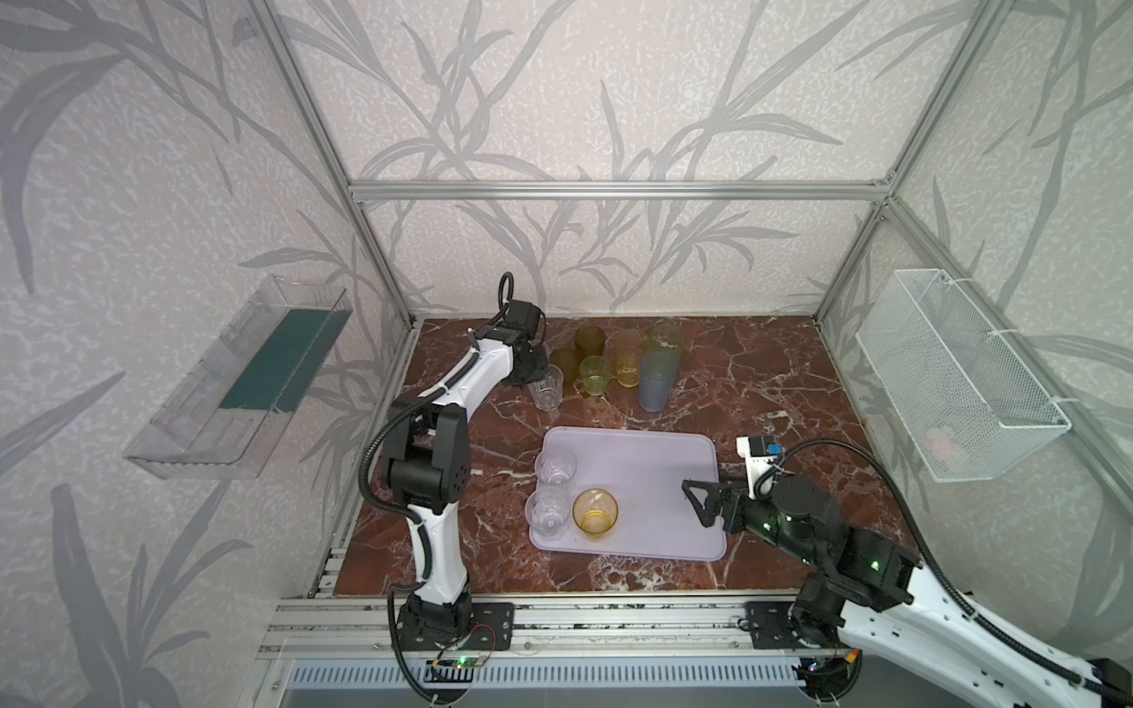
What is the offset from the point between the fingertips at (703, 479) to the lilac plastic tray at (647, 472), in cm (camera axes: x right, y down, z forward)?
-6.8, 4.9, 23.1
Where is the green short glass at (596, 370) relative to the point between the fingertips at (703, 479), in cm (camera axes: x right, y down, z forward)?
-18.1, -17.4, 33.6
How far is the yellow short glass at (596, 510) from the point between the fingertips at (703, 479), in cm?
24.6
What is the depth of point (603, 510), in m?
0.86
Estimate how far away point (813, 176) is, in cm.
97.5
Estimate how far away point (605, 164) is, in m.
0.95
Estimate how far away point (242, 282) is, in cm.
70.4
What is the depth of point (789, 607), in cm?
68.2
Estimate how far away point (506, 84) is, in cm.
82.8
